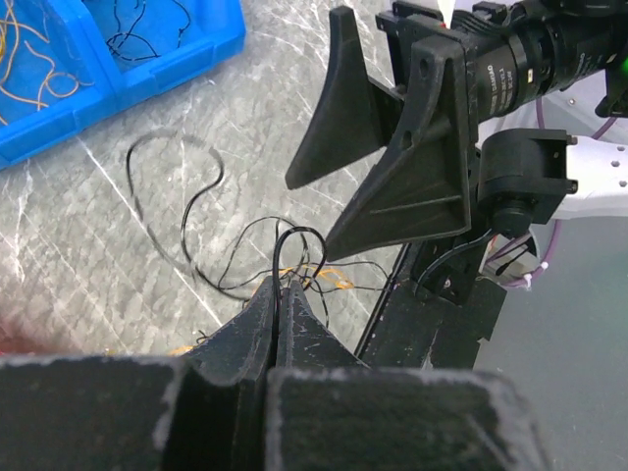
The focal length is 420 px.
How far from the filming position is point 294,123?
49.0 centimetres

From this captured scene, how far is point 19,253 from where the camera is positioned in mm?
372

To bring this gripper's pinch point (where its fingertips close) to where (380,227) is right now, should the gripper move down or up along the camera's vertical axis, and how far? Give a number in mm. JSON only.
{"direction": "up", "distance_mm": 23}

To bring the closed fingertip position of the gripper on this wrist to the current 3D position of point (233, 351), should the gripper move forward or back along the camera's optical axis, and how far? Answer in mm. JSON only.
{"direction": "back", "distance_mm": 66}

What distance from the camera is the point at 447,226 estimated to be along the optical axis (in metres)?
0.24

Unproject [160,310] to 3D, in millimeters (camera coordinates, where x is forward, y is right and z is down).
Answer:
(390, -143, 70)

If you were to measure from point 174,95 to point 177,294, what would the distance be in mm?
220

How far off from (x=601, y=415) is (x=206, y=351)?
554 mm

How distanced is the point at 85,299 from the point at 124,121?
0.19m

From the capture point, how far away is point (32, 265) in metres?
0.37

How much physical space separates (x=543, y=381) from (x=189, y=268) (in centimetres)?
40.1

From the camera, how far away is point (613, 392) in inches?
19.34

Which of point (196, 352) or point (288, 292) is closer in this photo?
point (196, 352)

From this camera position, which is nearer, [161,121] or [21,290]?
[21,290]

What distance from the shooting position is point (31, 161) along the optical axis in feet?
1.31

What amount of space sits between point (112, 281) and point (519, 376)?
1.422ft

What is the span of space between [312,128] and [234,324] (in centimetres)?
21.8

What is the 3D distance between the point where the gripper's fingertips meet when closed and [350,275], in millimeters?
307

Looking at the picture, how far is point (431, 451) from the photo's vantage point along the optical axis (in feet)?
0.10

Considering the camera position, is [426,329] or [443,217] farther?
[426,329]

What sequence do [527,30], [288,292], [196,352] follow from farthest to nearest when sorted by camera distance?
[527,30]
[288,292]
[196,352]

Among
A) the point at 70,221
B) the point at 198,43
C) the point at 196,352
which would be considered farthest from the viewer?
the point at 198,43

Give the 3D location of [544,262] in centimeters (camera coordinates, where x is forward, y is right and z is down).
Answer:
(50.7, 27.3, 3.2)

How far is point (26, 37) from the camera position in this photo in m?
0.42

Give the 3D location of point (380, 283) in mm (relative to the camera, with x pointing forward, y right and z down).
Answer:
(458, 71, 51)

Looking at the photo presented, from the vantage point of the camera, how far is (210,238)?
16.65 inches

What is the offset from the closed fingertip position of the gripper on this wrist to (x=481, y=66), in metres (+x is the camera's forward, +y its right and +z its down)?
(0.069, 0.096, -0.105)
